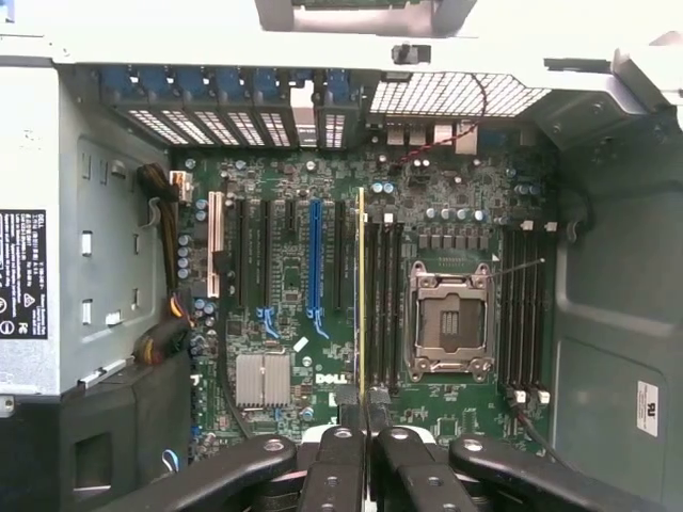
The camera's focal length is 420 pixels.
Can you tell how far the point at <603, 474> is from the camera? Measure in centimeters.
29.9 cm
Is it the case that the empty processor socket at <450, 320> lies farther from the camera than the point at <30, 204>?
yes
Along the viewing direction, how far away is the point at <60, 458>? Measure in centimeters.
20.9 cm
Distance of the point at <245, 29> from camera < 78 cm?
yes
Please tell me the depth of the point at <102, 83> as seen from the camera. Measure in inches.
9.4 in
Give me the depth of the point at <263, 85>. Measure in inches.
9.2 in
